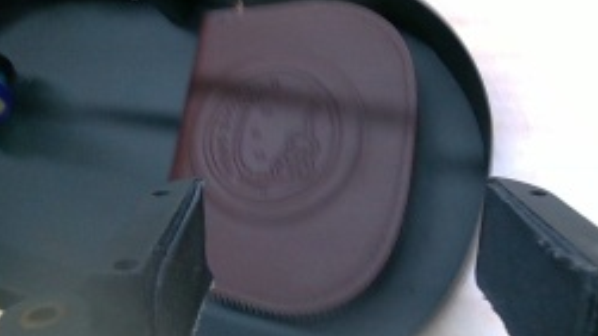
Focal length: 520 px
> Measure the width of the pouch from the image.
about 8.4 cm
